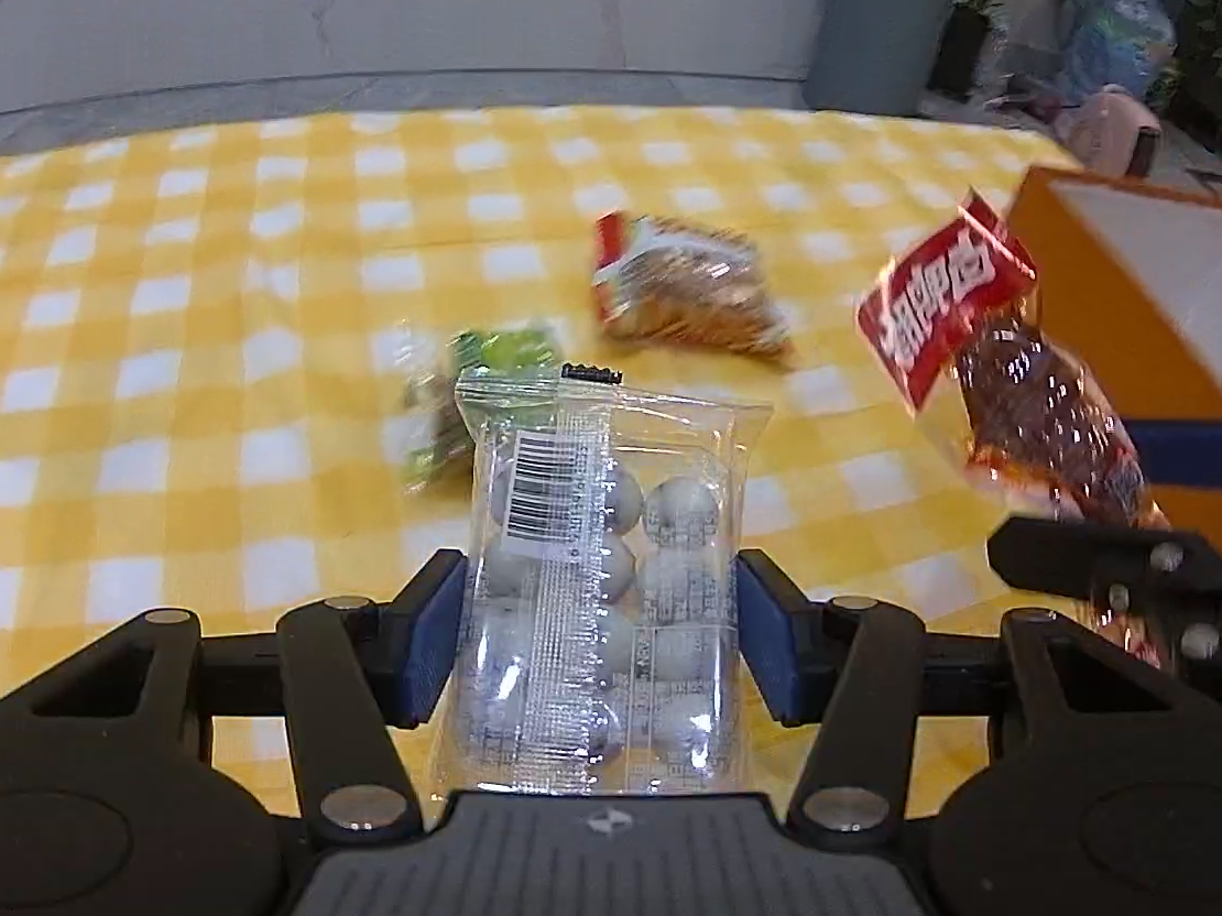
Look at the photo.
grey bin (x, y): [891, 10]
the orange-red snack pack at pixel [682, 292] length estimate: 8.4 cm
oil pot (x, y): No oil pot in view
the yellow checked tablecloth at pixel [52, 409] camera depth: 30.4 cm
